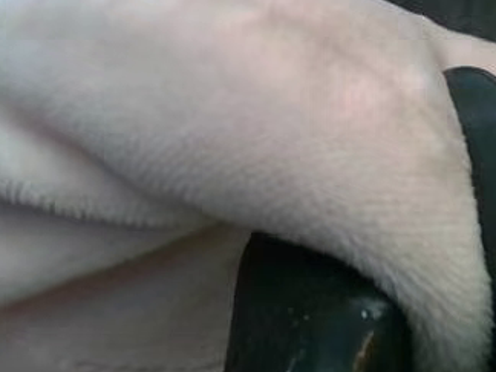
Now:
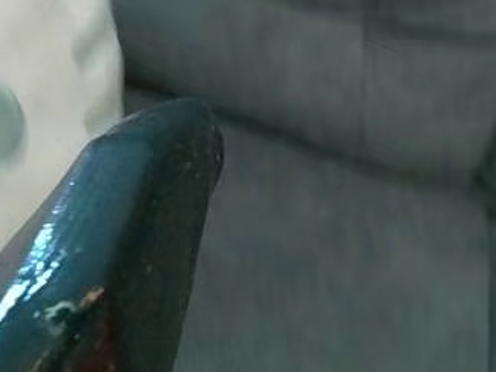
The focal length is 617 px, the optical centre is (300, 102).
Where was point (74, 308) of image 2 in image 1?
on the gripper
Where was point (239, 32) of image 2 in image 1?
hidden
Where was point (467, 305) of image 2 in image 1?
out of view
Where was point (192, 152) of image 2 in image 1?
on the gripper
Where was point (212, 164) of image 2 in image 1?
on the gripper
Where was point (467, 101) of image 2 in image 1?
out of view
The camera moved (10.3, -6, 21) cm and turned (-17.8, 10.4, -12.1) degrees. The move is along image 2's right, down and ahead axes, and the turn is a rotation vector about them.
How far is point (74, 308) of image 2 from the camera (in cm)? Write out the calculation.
Match in image 1: it moves with the camera, so can't triangulate
Depth ≈ 5.4 cm
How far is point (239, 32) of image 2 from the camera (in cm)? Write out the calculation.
Match in image 1: hidden, so can't triangulate
Depth ≈ 49.3 cm
